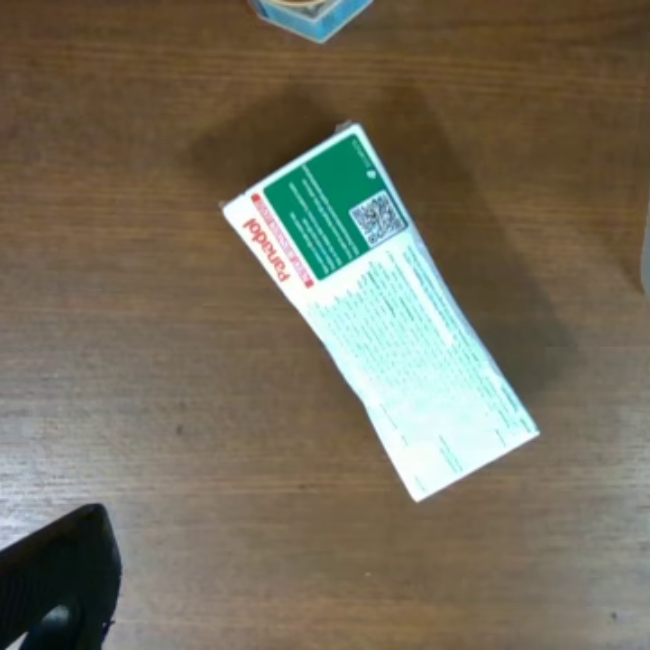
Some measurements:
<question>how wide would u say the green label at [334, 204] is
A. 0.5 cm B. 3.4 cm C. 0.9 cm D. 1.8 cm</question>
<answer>B</answer>
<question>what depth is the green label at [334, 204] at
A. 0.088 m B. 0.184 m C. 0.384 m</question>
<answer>B</answer>
